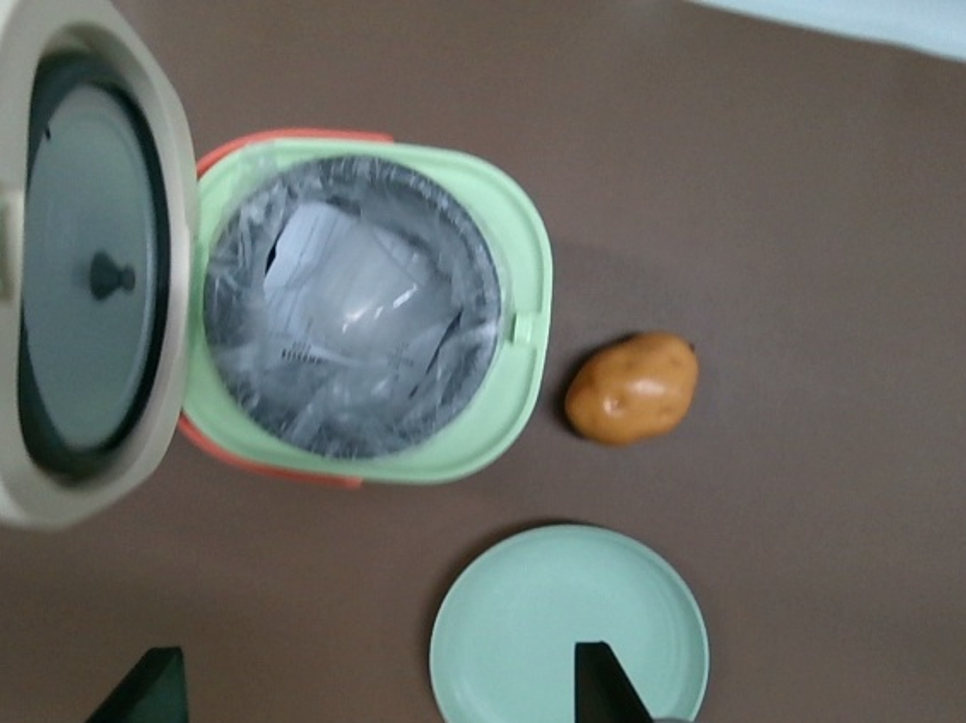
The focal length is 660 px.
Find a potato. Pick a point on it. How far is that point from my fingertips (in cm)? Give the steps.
Where the fingertips would meet: pixel (387, 637), depth ≈ 15.5 cm
Potato: pixel (631, 392), depth ≈ 42.3 cm
Ahead = object depth − fingertip depth = 42.3 − 15.5 = 26.8 cm
Right of the fingertips ≈ 14.0 cm
Down from the fingertips ≈ -6.6 cm
Distance = √(ahead² + right² + down²) = √(26.8² + 14.0² + (-6.6)²) = 30.9 cm
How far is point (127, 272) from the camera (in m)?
0.28
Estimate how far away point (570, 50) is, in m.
0.46
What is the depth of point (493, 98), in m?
0.47
